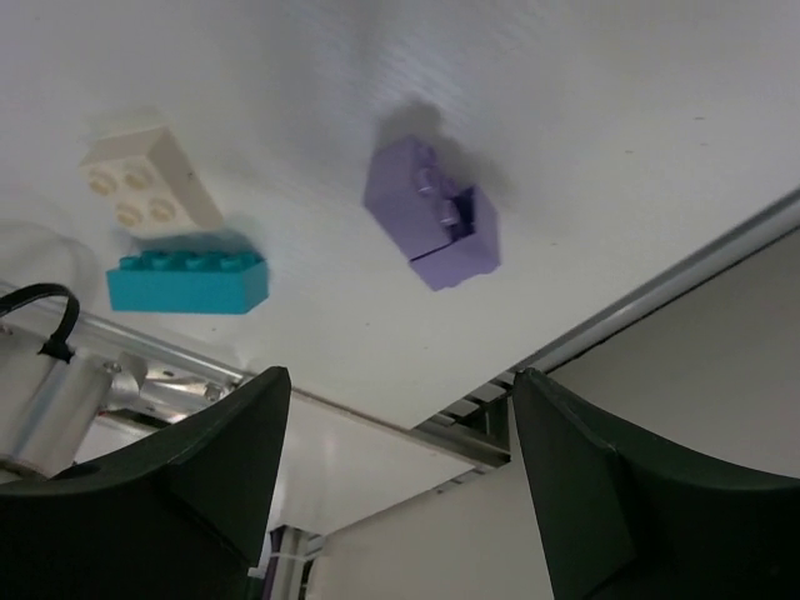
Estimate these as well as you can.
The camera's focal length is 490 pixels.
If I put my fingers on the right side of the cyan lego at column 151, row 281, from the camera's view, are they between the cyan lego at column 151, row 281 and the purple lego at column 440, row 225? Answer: yes
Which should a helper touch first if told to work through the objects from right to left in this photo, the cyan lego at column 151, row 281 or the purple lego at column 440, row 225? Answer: the purple lego
